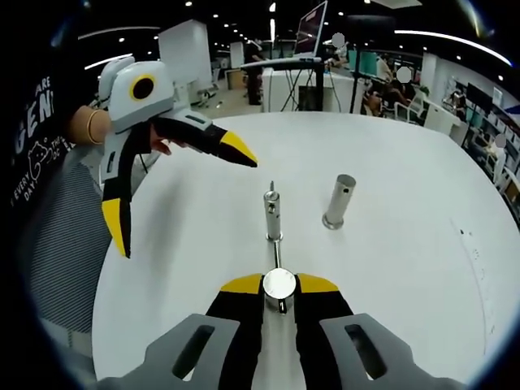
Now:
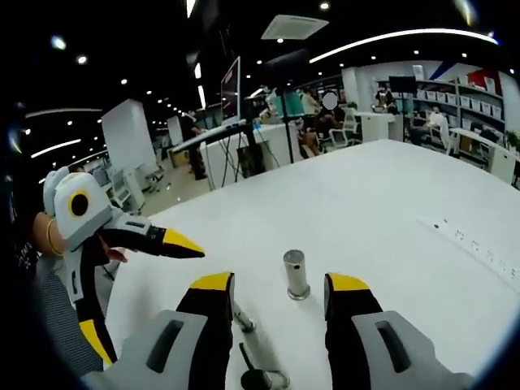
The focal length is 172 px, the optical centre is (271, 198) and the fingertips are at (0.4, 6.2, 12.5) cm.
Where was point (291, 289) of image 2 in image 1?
[327, 215]
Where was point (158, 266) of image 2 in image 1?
[198, 168]
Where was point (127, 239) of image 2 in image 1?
[181, 132]
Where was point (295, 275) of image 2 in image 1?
[339, 200]
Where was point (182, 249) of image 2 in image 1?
[237, 152]
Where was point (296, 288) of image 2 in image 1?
[333, 215]
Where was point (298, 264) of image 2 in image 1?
[349, 188]
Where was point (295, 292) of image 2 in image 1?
[330, 219]
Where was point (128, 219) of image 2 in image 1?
[189, 113]
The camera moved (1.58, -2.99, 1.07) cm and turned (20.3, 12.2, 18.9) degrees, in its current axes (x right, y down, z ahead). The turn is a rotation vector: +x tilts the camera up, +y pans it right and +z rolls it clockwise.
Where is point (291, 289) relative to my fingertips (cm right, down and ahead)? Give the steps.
Match in image 1: (327, 215)
Lens distortion: too large to triangulate
Depth ≈ 16.9 cm
Right of the camera ≈ 2.2 cm
Down from the camera ≈ 10.0 cm
From the fingertips = (right, down, depth) − fingertips = (2.2, 10.0, 16.9) − (0.4, 6.2, 12.5) = (1.8, 3.8, 4.4) cm
Would the fingertips close on that exact spot? no
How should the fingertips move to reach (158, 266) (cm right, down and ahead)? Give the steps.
Match in image 1: (198, 168)
Lens distortion: too large to triangulate
Depth ≈ 24.4 cm
Right of the camera ≈ -20.4 cm
Down from the camera ≈ 12.4 cm
From the fingertips = (right, down, depth) − fingertips = (-20.4, 12.4, 24.4) − (0.4, 6.2, 12.5) = (-20.8, 6.2, 11.9) cm
Would the fingertips close on that exact spot? no
